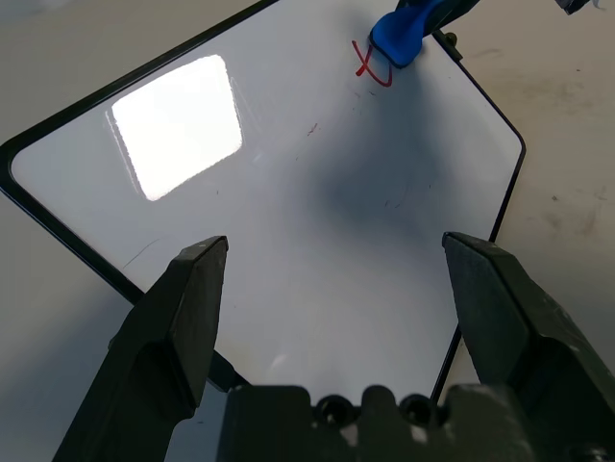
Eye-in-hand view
**Question:** Depth to the point at <592, 205>, please. (Unit: centimeters)
**Answer:** 26.9 centimeters

**Question:** Depth to the point at <407, 243>, please. (Unit: centimeters)
**Answer:** 21.4 centimeters

**Question:** Depth to the point at <362, 439>, please. (Unit: centimeters)
**Answer:** 5.6 centimeters

**Question:** Depth to the point at <11, 330>, please. (Unit: centimeters)
**Answer:** 15.3 centimeters

